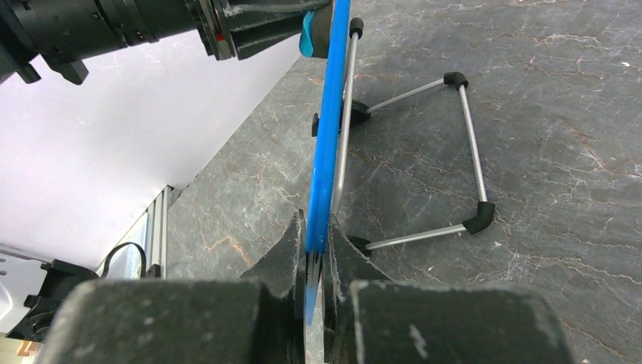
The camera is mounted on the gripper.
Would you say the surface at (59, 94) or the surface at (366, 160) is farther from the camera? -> The surface at (59, 94), it's more distant.
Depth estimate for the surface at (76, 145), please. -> I'd estimate 59.0 centimetres.
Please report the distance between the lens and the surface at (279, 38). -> 26.6 centimetres from the camera.
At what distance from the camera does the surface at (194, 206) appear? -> Estimated at 55.3 centimetres.
